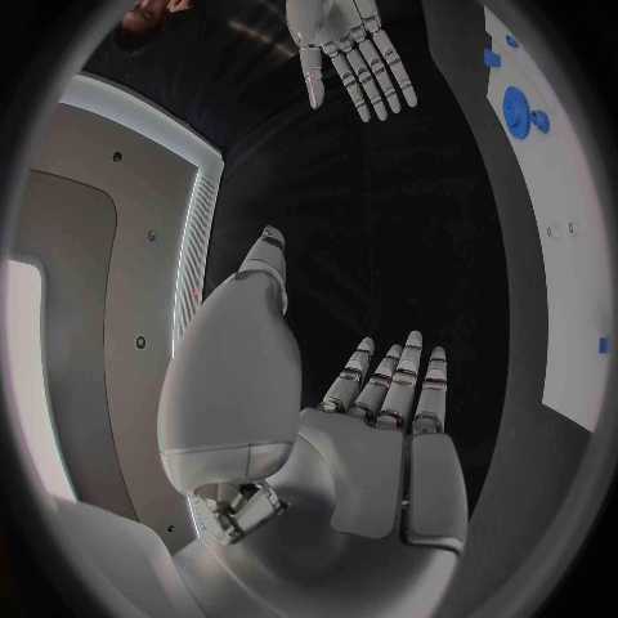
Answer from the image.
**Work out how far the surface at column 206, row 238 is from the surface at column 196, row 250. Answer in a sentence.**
The Euclidean distance from the surface at column 206, row 238 to the surface at column 196, row 250 measures 12 centimetres.

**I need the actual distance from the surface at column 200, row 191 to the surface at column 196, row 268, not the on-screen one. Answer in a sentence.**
The surface at column 200, row 191 and the surface at column 196, row 268 are 58 centimetres apart.

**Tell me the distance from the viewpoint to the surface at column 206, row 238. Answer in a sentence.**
Along the camera's viewing axis, the surface at column 206, row 238 is 132 centimetres out.

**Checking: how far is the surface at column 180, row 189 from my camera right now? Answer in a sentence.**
The surface at column 180, row 189 appears at a camera distance of 116 centimetres.

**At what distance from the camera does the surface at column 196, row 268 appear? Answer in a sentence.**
The depth of the surface at column 196, row 268 is 129 centimetres.

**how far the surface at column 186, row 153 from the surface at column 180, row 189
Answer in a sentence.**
Taking depth into account, the surface at column 186, row 153 and the surface at column 180, row 189 are 30 centimetres apart.

